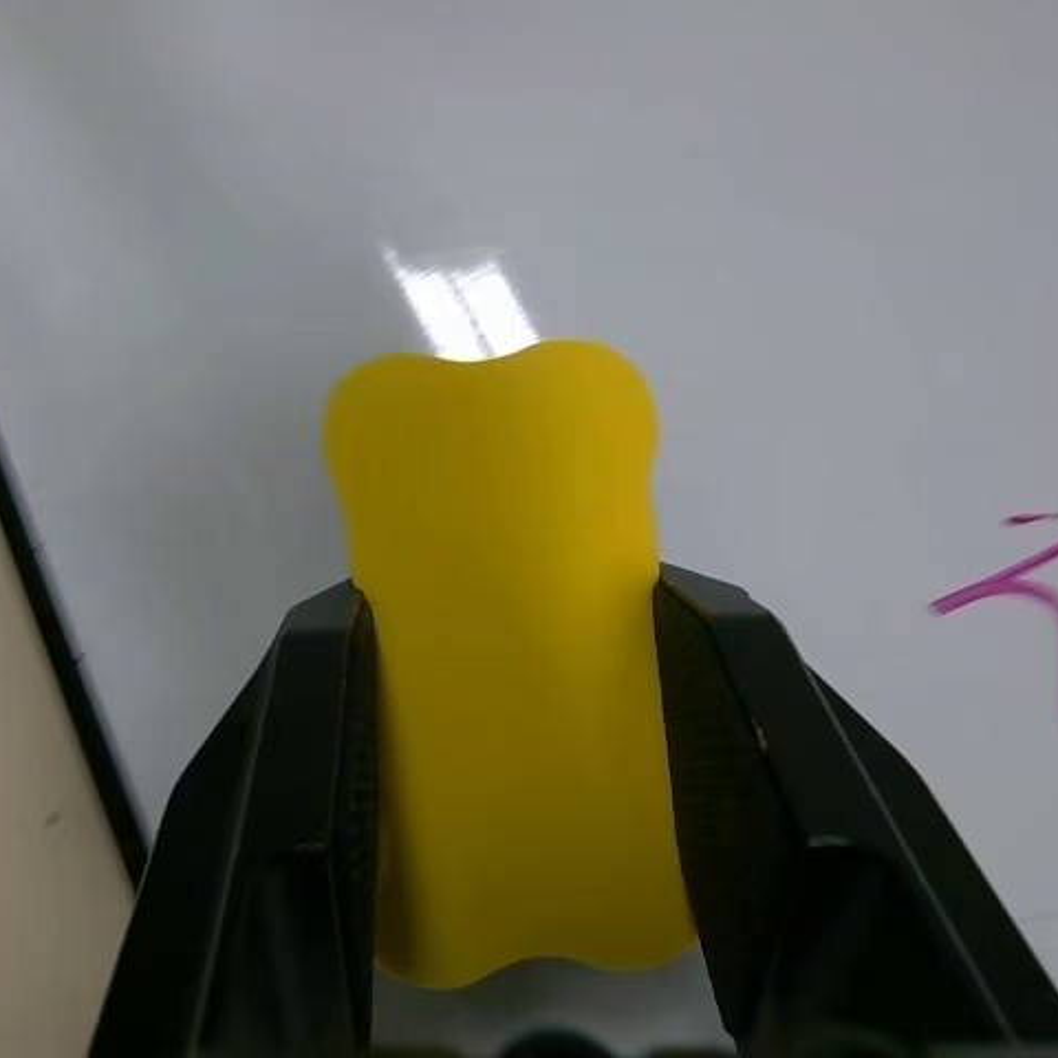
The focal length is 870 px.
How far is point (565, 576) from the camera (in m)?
0.090
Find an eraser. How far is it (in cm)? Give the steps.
Pixel: (497, 488)
Endpoints: (484, 362), (538, 955)
Apparent size = √((538 - 484)² + (955 - 362)²) = 595 px
True size ≈ 6.0 cm
Depth = focal length · true size / apparent size = 870 · 6.0 / 595 = 8.8 cm
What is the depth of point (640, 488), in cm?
9.2
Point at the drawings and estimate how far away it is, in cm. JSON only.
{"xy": [1015, 585], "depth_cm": 11.3}
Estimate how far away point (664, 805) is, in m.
0.086
